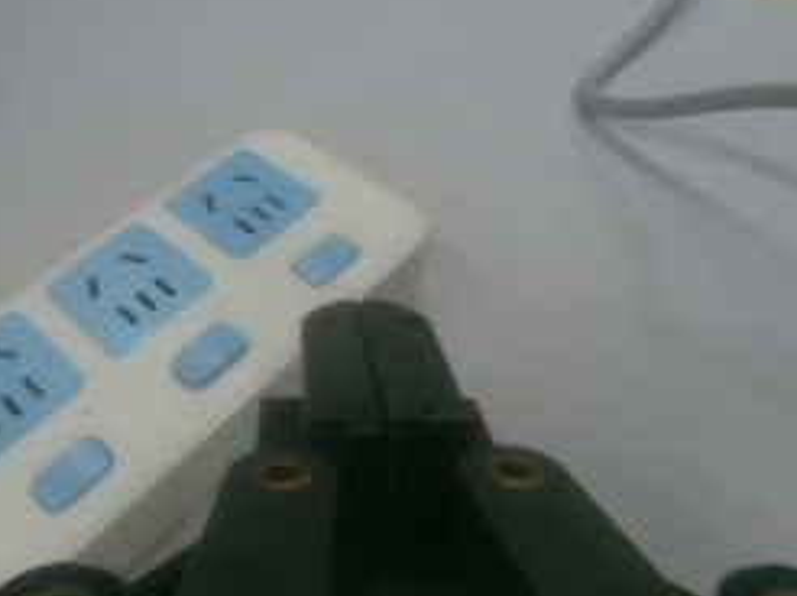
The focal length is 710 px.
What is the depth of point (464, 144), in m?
0.259
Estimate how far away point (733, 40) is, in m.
0.287
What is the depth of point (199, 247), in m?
0.195
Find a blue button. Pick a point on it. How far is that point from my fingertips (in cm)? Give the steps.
Where the fingertips would meet: at (352, 351), depth ≈ 11.2 cm
Blue button: at (82, 464), depth ≈ 15.9 cm
Ahead = object depth - fingertip depth = 15.9 - 11.2 = 4.7 cm
Right of the fingertips ≈ -5.7 cm
Down from the fingertips ≈ 2.8 cm
Distance = sqrt(ahead^2 + right^2 + down^2) = sqrt(4.7^2 + (-5.7)^2 + 2.8^2) = 7.9 cm
